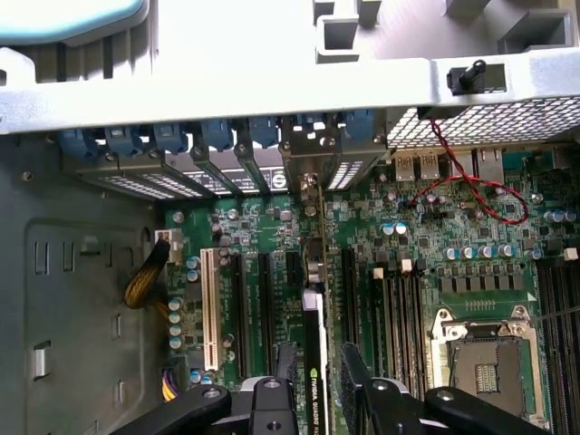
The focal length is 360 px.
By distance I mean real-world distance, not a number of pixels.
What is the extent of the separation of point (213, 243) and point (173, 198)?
1.75 inches

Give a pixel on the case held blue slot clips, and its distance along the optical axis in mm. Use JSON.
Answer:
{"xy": [217, 134], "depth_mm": 151}

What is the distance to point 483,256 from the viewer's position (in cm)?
25.9

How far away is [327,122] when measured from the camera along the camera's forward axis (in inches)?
6.34

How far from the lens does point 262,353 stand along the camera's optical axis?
26.4 centimetres

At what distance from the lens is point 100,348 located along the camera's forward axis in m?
0.190

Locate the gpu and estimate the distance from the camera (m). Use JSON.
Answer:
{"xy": [314, 362], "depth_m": 0.199}

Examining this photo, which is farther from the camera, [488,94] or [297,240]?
[297,240]

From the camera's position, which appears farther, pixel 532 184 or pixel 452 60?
pixel 532 184

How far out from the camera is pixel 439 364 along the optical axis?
10.19 inches

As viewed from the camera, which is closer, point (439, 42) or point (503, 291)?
point (503, 291)

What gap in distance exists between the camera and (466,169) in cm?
24.1

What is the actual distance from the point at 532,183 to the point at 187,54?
294mm

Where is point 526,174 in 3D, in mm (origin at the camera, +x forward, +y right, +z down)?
(268, 180, -36)

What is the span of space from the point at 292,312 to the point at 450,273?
0.399ft

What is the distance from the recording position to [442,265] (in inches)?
10.45

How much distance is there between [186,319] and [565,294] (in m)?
0.280

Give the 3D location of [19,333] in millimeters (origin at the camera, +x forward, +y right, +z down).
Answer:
(137, -105, 43)

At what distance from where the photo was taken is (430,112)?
0.445 ft
